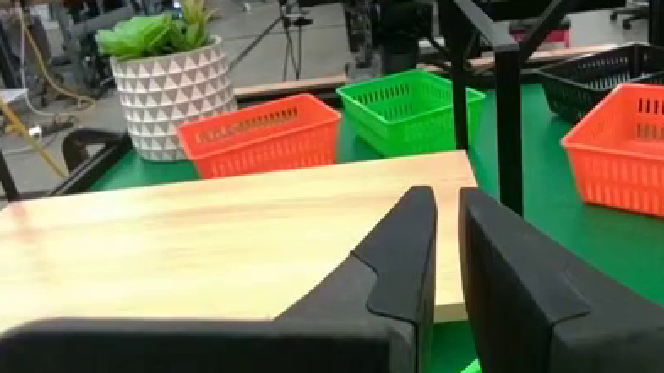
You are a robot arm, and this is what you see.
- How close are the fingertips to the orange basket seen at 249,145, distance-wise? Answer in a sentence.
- From the fingertips, the distance to the orange basket seen at 249,145 comes to 17 inches.
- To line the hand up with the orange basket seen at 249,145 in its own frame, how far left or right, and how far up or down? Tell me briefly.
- Shift 6 inches to the left and 6 inches down.
